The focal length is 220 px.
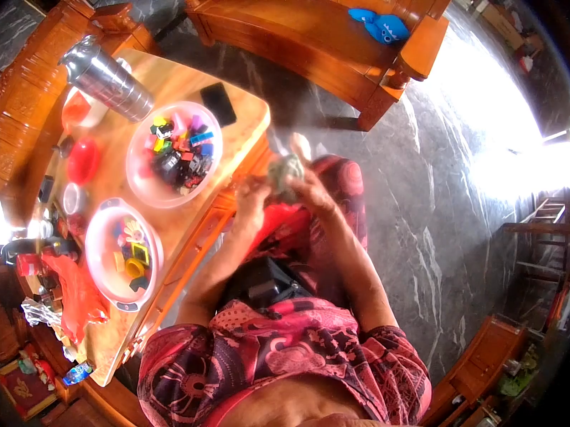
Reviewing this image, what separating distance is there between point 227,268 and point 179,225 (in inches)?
10.43

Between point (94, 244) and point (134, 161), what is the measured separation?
0.284m

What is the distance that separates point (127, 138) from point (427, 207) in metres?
1.536

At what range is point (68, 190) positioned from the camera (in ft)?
1.596

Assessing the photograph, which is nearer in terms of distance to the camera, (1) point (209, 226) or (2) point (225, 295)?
(2) point (225, 295)

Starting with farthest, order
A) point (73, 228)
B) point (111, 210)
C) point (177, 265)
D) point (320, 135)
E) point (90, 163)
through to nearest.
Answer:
point (320, 135)
point (177, 265)
point (90, 163)
point (73, 228)
point (111, 210)

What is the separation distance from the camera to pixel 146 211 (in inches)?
22.05

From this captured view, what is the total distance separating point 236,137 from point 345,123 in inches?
32.26

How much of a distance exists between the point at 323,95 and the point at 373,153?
45.8cm

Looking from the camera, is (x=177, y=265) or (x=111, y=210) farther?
(x=177, y=265)

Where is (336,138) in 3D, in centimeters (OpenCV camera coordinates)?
(29.4, -41.5, 115.1)

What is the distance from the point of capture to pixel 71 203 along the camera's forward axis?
0.491 m

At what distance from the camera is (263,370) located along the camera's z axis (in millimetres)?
195

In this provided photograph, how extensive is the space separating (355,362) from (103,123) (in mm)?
1022

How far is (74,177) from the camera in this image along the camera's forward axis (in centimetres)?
55.4

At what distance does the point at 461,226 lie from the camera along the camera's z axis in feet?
3.882

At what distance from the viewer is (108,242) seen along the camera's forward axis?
495 mm

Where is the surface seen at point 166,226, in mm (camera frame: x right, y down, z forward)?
(-341, 39, 566)

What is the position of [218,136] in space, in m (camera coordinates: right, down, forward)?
(-0.155, -0.184, 0.480)

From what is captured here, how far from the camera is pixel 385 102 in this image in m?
0.865

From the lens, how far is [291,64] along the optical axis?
98.9cm

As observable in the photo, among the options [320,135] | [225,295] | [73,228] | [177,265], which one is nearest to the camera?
[225,295]
